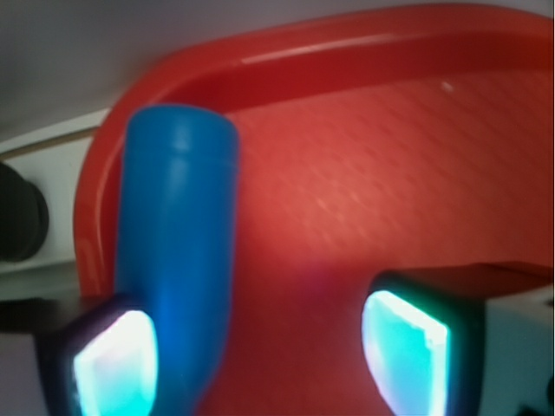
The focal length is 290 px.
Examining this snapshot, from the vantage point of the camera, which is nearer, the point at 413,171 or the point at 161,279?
the point at 161,279

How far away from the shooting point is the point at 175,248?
0.07m

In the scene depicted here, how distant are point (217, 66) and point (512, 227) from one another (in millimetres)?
120

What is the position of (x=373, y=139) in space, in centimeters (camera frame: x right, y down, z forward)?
(4.0, -2.6, 10.3)

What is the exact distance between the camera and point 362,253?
10.2 centimetres

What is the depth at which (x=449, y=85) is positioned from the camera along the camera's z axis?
0.10 metres

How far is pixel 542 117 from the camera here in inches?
3.88

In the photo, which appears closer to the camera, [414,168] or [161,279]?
[161,279]

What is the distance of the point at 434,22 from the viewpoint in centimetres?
8.5

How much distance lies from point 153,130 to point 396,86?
0.09 metres

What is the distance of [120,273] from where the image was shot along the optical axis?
0.257 feet

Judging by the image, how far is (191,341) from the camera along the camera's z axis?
0.08 meters

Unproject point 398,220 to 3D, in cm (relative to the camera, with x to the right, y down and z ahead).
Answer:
(4.9, 0.3, 10.2)

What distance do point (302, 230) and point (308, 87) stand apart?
5.1 cm

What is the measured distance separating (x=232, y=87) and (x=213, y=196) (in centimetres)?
4.2

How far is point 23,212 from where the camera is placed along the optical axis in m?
0.10

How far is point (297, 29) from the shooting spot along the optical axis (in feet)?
0.29

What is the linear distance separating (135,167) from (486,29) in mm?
120

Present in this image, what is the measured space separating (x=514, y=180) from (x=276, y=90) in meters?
0.10

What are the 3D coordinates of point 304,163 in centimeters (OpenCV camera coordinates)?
(1.5, -1.8, 10.4)
